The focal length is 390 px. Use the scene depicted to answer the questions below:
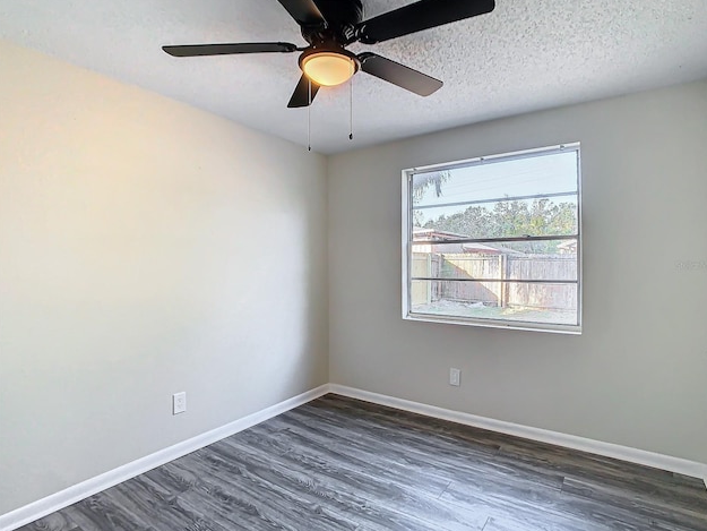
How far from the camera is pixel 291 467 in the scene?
8.02ft

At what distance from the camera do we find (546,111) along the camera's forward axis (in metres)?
2.72

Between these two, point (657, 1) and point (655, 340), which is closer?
point (657, 1)

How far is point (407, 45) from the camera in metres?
1.95

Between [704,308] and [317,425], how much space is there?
2.67 meters

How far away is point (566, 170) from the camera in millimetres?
2724

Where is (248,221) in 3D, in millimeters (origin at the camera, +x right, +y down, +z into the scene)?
(-833, -350, 3071)

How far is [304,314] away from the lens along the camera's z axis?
3.61 metres

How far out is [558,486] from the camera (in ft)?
7.20

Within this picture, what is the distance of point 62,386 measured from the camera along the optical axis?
2.09m

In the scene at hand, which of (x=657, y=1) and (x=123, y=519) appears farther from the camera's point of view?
(x=123, y=519)

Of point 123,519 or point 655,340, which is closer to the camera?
point 123,519

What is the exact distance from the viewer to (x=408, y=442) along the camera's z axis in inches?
109

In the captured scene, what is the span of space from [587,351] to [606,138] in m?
1.41

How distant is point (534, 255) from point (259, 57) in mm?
2246

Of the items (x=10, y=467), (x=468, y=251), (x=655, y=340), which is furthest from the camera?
(x=468, y=251)

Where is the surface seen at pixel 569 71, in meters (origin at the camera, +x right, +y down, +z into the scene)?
(1.23, -1.10, 2.18)

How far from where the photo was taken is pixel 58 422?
6.79 ft

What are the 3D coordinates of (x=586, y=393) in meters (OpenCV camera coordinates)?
(1.57, 0.86, 2.59)

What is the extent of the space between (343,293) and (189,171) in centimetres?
177

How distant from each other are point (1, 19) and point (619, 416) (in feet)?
13.0

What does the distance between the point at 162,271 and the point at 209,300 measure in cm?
41

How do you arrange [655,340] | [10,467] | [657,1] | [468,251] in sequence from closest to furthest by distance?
1. [657,1]
2. [10,467]
3. [655,340]
4. [468,251]
